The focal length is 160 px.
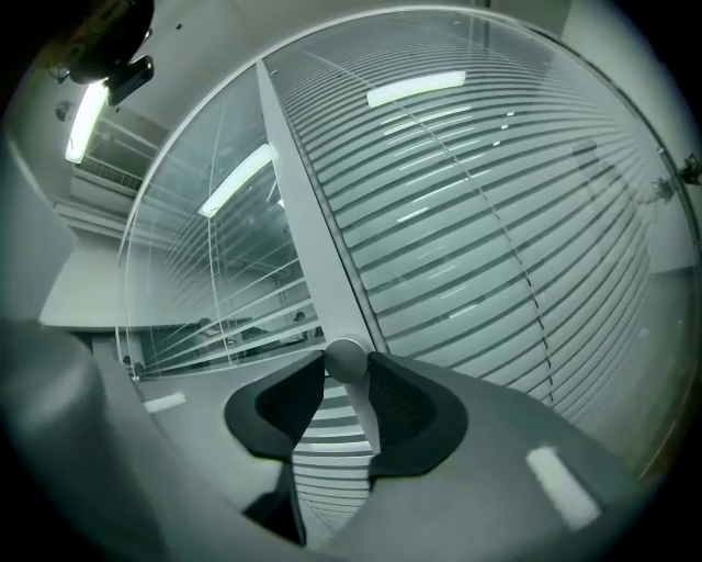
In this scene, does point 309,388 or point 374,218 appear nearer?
point 309,388

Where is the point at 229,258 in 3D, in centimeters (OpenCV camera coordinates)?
(-17.2, -2.6, 20.3)

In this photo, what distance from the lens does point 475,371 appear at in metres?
0.108

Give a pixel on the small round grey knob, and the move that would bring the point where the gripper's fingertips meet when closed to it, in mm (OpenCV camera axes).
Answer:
(344, 357), offset (3, 0, -3)

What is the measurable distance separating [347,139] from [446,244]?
0.542 feet

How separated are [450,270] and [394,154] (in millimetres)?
131

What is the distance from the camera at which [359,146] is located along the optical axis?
16.0cm

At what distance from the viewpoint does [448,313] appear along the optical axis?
0.124 m

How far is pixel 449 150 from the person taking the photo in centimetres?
13.3

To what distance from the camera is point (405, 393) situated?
6.3 centimetres

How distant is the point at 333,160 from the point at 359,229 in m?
0.094

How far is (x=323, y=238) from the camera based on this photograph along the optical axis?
128mm

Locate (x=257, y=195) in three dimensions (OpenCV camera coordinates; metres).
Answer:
(-0.131, -0.113, 0.199)

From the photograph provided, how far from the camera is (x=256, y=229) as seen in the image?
0.631 ft

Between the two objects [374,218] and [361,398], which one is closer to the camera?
[361,398]

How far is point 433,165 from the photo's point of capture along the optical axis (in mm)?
136

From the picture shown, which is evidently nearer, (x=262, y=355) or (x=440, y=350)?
(x=440, y=350)

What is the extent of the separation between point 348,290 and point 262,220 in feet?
0.512
